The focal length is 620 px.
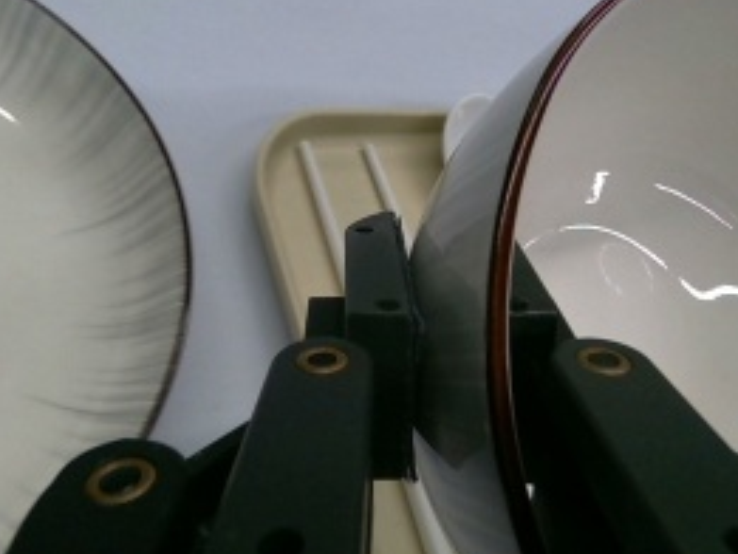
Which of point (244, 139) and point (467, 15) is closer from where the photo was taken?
point (244, 139)

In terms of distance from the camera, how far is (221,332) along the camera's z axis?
18.1cm

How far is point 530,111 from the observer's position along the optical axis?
0.269ft

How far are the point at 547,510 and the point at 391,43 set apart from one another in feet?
0.78

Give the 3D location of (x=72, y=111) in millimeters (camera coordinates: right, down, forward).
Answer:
(-82, -46, 166)

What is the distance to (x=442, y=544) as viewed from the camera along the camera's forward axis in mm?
178

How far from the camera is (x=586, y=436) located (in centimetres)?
6.4

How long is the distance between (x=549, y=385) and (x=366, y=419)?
0.076ft

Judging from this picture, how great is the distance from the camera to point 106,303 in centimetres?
15.6

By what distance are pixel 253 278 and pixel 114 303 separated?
4.7 cm

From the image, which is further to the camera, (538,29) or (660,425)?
(538,29)

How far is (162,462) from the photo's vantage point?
0.06 m

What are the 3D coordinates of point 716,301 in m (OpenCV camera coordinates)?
(0.095, 0.007, 0.169)

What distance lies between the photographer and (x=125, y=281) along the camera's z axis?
15.7 cm

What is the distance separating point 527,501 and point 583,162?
0.349 ft

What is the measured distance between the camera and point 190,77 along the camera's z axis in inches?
8.45

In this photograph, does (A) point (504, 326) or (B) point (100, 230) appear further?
(B) point (100, 230)

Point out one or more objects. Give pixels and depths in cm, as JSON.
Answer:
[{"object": "bowl", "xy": [728, 216], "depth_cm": 16.6}]
